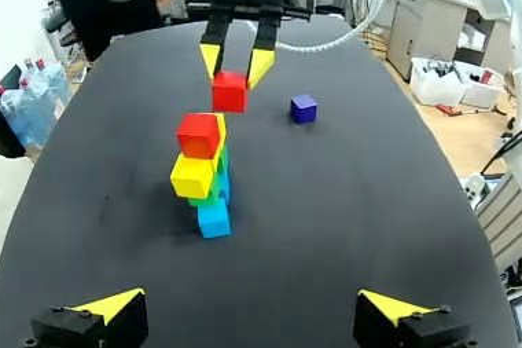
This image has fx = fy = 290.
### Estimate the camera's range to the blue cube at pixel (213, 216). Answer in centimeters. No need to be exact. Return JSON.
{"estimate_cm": 30}

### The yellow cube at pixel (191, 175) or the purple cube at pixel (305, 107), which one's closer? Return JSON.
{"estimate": "yellow cube"}

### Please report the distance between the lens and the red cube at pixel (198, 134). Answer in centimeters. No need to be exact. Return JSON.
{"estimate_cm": 24}

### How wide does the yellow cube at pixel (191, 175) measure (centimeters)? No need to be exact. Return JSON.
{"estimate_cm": 4}

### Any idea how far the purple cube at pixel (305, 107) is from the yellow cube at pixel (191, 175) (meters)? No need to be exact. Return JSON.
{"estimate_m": 0.22}

